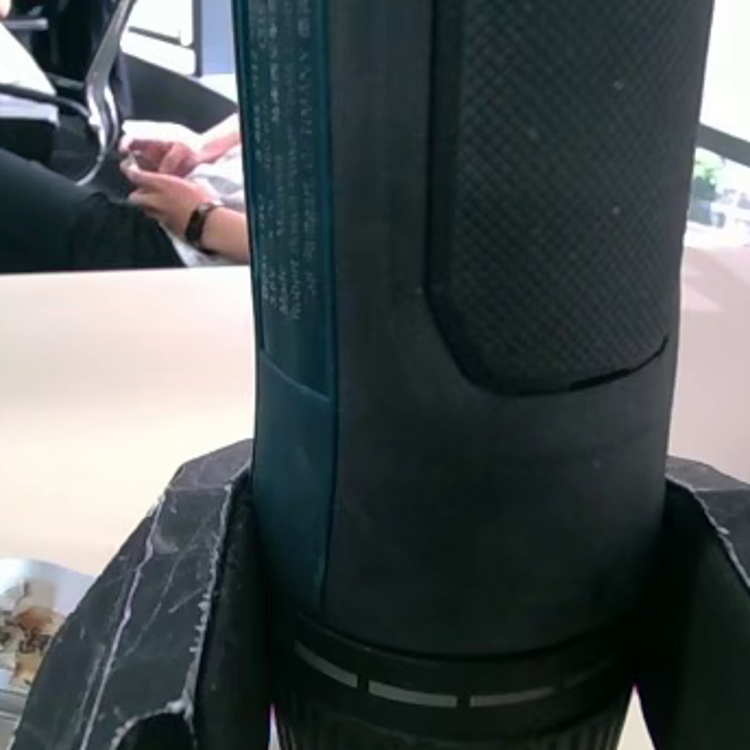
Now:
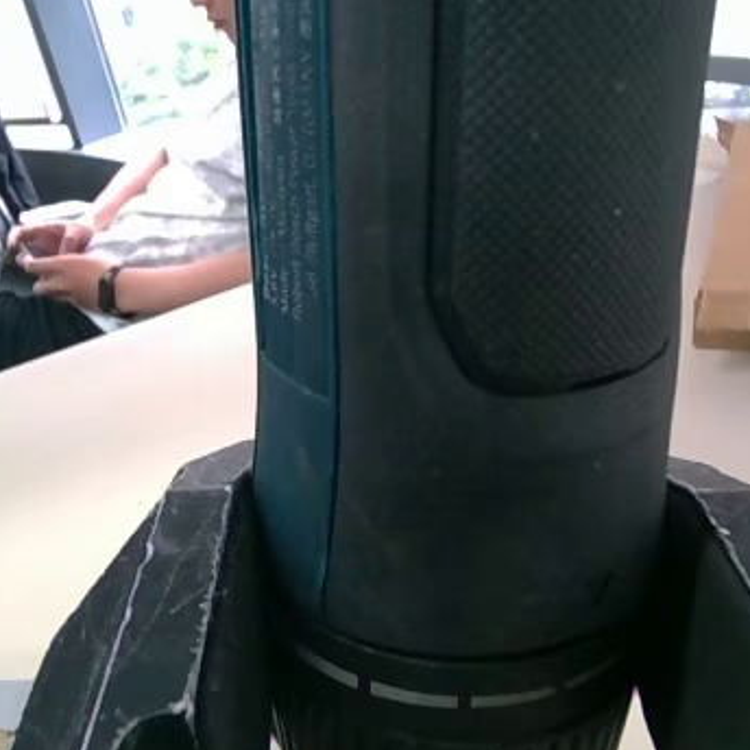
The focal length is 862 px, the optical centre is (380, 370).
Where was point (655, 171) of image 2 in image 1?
on the gripper
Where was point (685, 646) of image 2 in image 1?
on the gripper
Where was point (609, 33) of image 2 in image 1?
on the gripper
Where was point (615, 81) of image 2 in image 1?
on the gripper
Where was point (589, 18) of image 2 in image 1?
on the gripper
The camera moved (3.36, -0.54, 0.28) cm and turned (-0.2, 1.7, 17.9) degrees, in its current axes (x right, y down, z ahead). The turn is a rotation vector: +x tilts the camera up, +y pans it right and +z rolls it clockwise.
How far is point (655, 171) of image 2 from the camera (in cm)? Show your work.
Match in image 1: it moves with the camera, so can't triangulate
Depth ~ 6.1 cm
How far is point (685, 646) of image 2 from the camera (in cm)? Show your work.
Match in image 1: it moves with the camera, so can't triangulate
Depth ~ 7.3 cm
